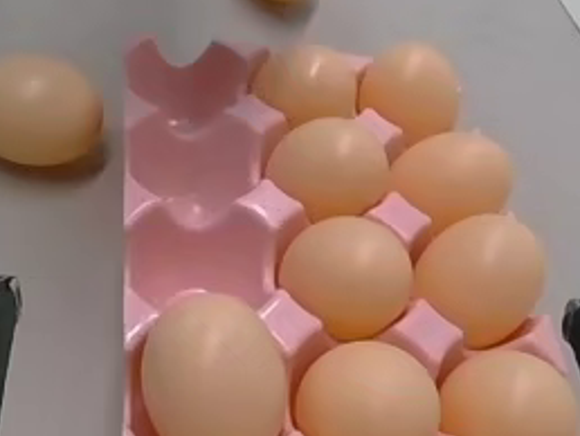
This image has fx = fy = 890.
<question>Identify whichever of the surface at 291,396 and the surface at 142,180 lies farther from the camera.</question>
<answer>the surface at 142,180</answer>
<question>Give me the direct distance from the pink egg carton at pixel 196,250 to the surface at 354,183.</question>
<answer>6 cm</answer>
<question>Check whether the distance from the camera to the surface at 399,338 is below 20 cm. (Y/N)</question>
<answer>N</answer>
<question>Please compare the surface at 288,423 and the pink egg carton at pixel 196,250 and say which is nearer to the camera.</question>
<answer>the surface at 288,423</answer>
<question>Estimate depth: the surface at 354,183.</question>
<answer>30 cm</answer>
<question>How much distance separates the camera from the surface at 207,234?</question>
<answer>29 cm</answer>
